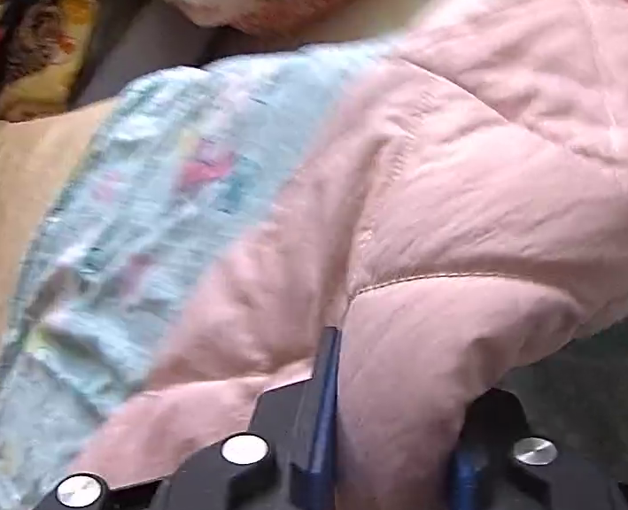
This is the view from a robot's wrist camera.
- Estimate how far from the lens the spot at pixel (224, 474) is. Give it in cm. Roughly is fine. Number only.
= 7
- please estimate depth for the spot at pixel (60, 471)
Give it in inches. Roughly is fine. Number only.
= 11
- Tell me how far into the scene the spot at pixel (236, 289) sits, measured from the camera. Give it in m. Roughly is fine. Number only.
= 0.19
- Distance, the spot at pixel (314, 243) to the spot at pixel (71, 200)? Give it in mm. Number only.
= 343
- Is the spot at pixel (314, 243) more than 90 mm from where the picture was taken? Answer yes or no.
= Yes.
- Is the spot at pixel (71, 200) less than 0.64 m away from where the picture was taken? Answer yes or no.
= Yes.
